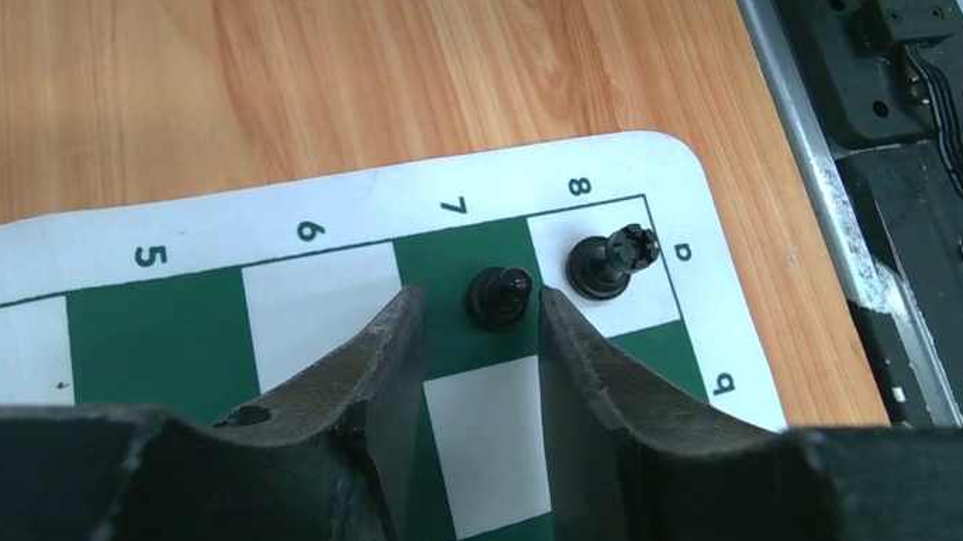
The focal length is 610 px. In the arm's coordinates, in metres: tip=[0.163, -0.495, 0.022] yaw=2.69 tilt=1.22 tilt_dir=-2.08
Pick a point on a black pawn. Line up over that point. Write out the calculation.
Black pawn: pixel (500, 286)
Going straight down, the gripper lands at: (478, 304)
Gap right in the picture ≈ 0.005 m
Gap up in the picture ≈ 0.005 m
Picture right, in the arm's axes = (cos(yaw), sin(yaw)) = (cos(2.69), sin(2.69)) = (-0.900, 0.436)
Picture up, in the arm's axes = (-sin(yaw), cos(yaw)) = (-0.436, -0.900)
Move = gap right · picture right + gap up · picture up = 0.005 · (-0.900, 0.436) + 0.005 · (-0.436, -0.900) = (-0.007, -0.002) m
New position = tip + move = (0.163, -0.495) + (-0.007, -0.002) = (0.156, -0.497) m
Distance to move = √((-0.007)² + (-0.002)²) = 0.007 m
Lined up to begin with (within 0.02 m)? 0.007 < 0.02, so yes
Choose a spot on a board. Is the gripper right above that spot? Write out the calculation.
Board: pixel (168, 303)
Going straight down, the gripper lands at: (478, 304)
Gap right in the picture ≈ -0.073 m
Gap up in the picture ≈ -0.003 m
Picture right, in the arm's axes = (cos(yaw), sin(yaw)) = (cos(2.69), sin(2.69)) = (-0.900, 0.436)
Picture up, in the arm's axes = (-sin(yaw), cos(yaw)) = (-0.436, -0.900)
Move = gap right · picture right + gap up · picture up = -0.073 · (-0.900, 0.436) + (-0.003) · (-0.436, -0.900) = (0.067, -0.029) m
New position = tip + move = (0.163, -0.495) + (0.067, -0.029) = (0.230, -0.524) m
Distance to move = √(0.067² + (-0.029)²) = 0.073 m
Lined up (within 0.02 m)? 0.073 ≥ 0.02, so no
